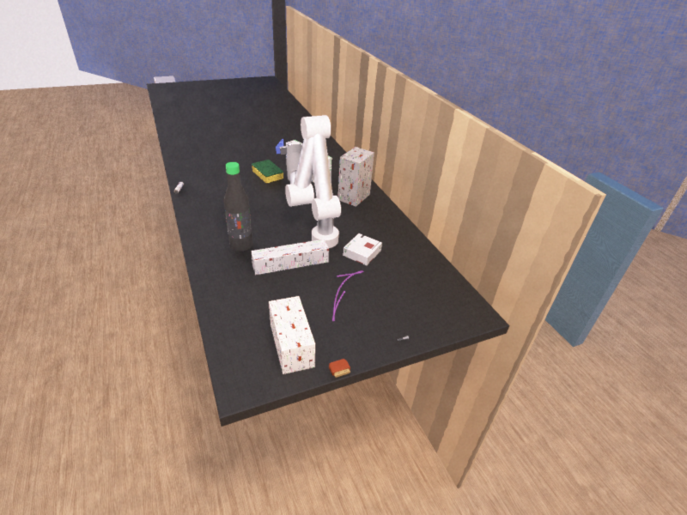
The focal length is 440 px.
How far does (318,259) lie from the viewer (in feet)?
3.615

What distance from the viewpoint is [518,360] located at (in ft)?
3.583

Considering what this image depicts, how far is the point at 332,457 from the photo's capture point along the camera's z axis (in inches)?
62.61

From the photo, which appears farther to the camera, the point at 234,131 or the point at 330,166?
the point at 234,131

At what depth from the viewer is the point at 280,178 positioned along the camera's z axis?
1442 millimetres

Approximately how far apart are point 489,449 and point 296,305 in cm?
117.9

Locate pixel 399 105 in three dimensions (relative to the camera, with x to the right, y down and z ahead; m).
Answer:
(0.177, -0.479, 1.367)

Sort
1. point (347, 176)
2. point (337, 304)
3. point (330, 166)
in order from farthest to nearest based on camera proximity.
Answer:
point (330, 166) > point (347, 176) > point (337, 304)

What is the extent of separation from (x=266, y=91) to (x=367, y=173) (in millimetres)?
1081

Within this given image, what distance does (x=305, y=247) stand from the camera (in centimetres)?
108.7

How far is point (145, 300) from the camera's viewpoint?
2.160m

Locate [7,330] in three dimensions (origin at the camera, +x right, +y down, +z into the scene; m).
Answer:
(-1.518, 0.331, 1.965)

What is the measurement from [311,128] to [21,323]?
1.805 m

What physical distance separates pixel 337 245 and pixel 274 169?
1.397 ft

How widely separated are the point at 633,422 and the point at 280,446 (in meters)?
1.423

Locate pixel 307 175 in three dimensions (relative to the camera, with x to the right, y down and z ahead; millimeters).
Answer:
(-90, -206, 1095)

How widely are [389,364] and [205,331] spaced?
15.31 inches

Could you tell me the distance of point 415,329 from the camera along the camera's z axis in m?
0.954

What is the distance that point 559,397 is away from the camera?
1.847 metres

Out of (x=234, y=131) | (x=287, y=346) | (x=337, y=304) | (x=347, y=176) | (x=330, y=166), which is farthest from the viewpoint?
(x=234, y=131)

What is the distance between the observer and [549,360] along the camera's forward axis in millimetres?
2001

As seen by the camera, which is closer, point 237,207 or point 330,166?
point 237,207

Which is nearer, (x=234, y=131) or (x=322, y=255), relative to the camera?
(x=322, y=255)
